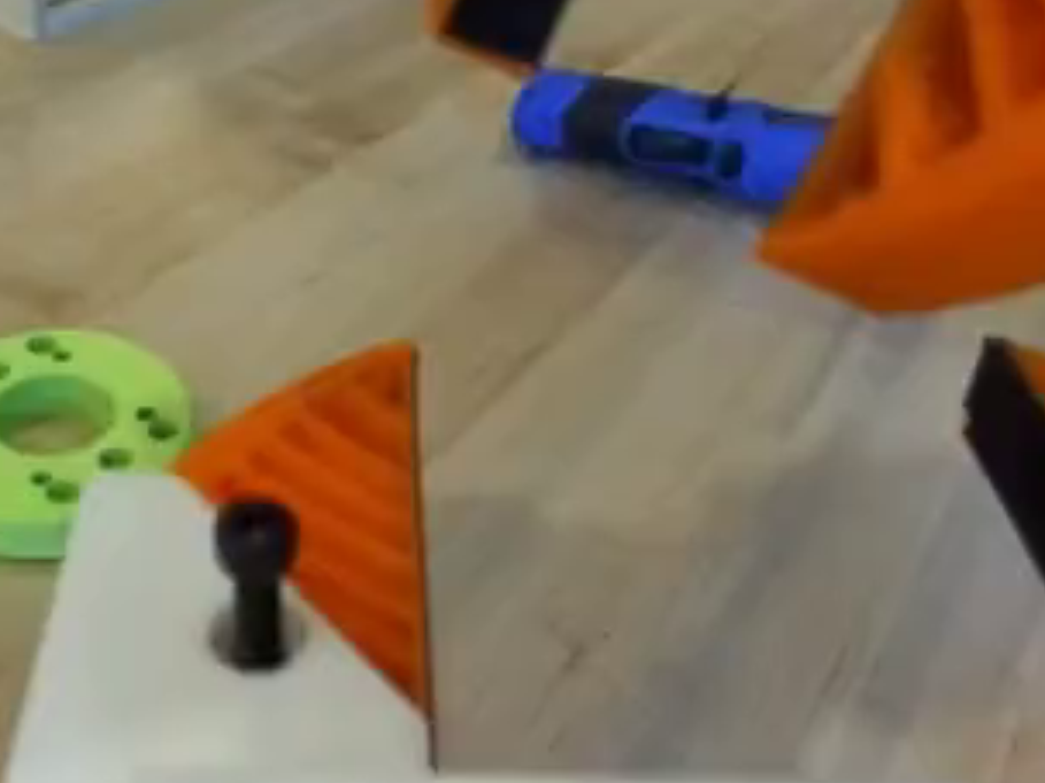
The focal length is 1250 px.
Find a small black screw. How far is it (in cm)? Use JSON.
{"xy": [253, 529], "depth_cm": 13.6}
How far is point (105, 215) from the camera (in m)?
0.51
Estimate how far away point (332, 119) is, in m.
0.59
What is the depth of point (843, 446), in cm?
44.2
